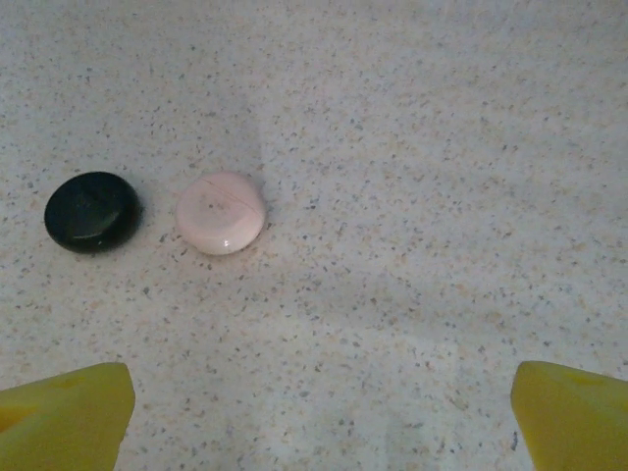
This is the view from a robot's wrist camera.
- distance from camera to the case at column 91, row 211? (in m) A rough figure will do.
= 0.21
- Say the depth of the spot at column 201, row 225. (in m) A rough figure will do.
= 0.20
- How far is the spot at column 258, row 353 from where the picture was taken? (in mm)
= 187
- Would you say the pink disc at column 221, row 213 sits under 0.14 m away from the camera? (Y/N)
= N
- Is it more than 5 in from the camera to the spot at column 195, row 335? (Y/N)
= Y
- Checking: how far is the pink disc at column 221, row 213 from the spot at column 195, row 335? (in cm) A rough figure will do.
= 6
